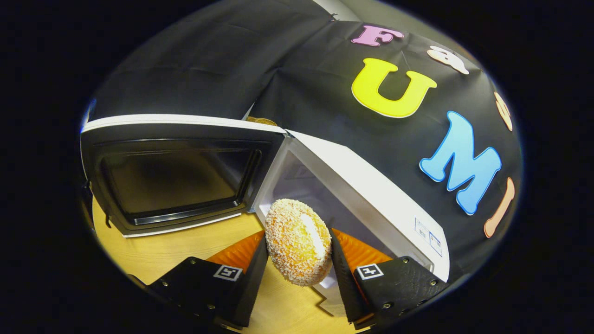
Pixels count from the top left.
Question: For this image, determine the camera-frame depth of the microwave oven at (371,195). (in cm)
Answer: 17.0 cm

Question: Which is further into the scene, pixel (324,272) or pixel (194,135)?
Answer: pixel (194,135)

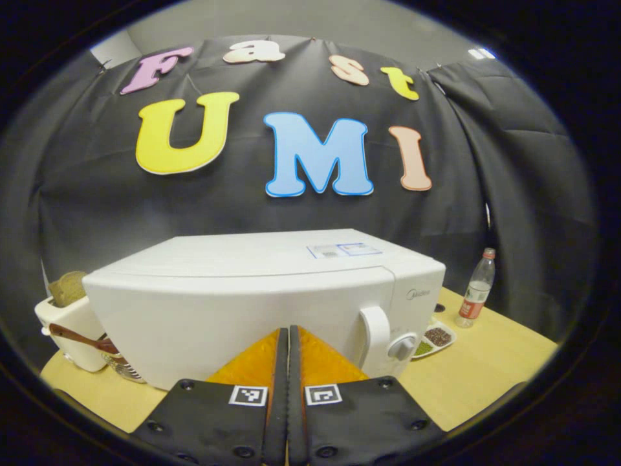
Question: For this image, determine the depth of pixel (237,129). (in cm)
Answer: 52.9 cm

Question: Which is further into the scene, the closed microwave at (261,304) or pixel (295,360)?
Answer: the closed microwave at (261,304)

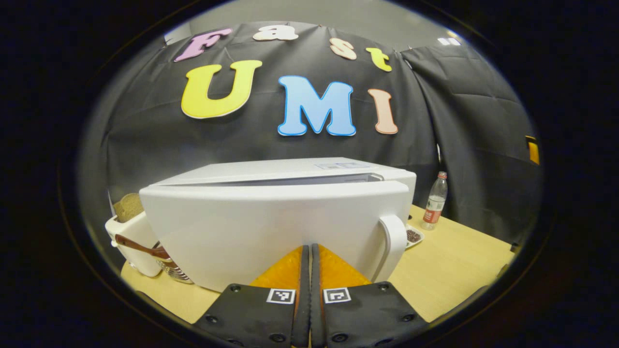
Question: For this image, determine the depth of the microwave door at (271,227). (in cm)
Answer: 13.7 cm

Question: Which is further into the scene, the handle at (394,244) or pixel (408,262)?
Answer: pixel (408,262)

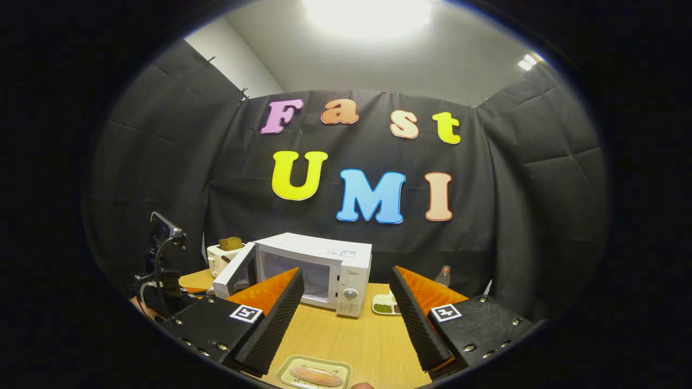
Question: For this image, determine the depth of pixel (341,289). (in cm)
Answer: 44.9 cm

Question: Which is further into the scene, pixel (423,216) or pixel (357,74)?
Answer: pixel (357,74)

